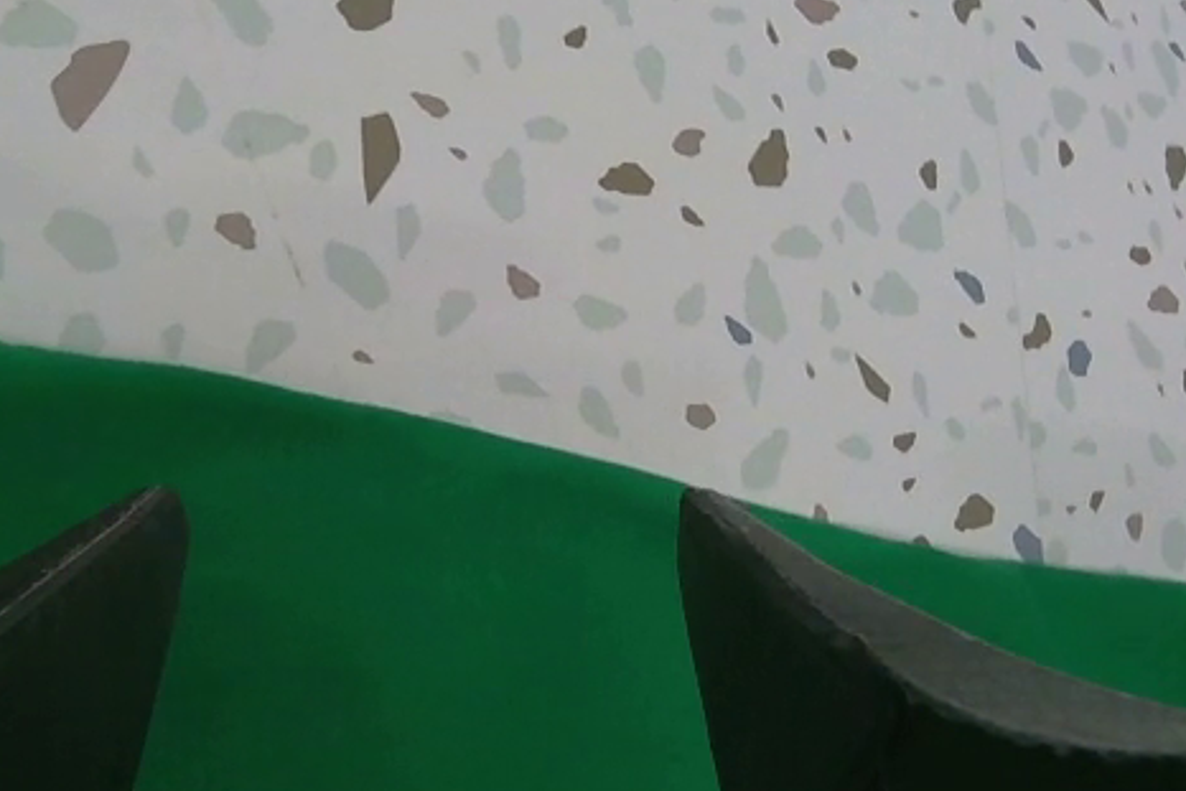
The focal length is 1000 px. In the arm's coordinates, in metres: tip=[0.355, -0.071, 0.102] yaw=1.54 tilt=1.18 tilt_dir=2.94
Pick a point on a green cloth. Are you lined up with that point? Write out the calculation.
Green cloth: at (428, 733)
Spot straight below the gripper: (292, 561)
Offset right in the picture ≈ 0.034 m
Offset up in the picture ≈ -0.038 m
Picture right, in the arm's axes = (cos(yaw), sin(yaw)) = (cos(1.54), sin(1.54)) = (0.031, 1.000)
Picture up, in the arm's axes = (-sin(yaw), cos(yaw)) = (-1.000, 0.031)
Move = offset right × picture right + offset up × picture up = 0.034 × (0.031, 1.000) + (-0.038) × (-1.000, 0.031) = (0.039, 0.033) m
Goal = tip + move = (0.355, -0.071) + (0.039, 0.033) = (0.394, -0.038) m
Length of the move = √(0.039² + 0.033²) = 0.051 m
Lined up (within 0.02 m)? 0.051 ≥ 0.02, so no
